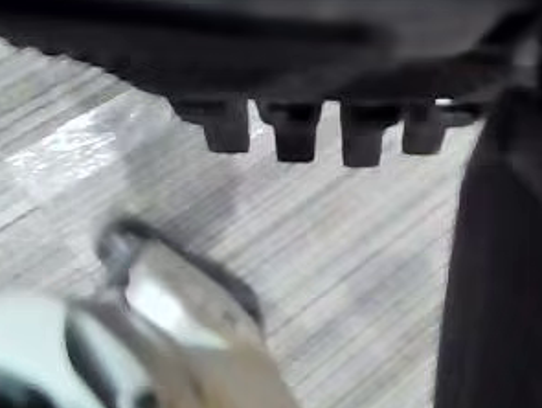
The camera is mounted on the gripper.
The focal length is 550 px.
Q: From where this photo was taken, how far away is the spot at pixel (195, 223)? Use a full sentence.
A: The distance from the camera to the spot at pixel (195, 223) is 63.4 cm.
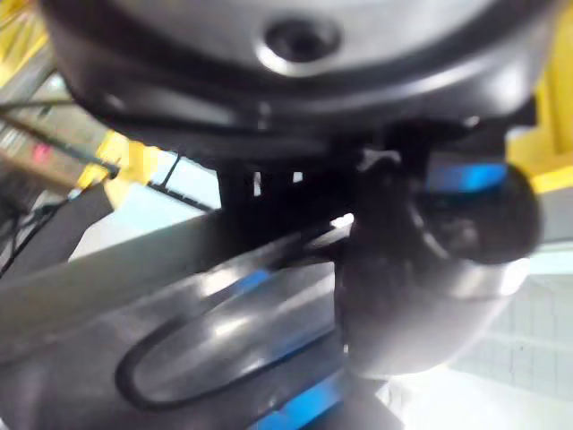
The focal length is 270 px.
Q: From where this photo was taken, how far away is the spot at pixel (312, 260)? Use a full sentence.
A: The distance from the camera to the spot at pixel (312, 260) is 9.5 cm.
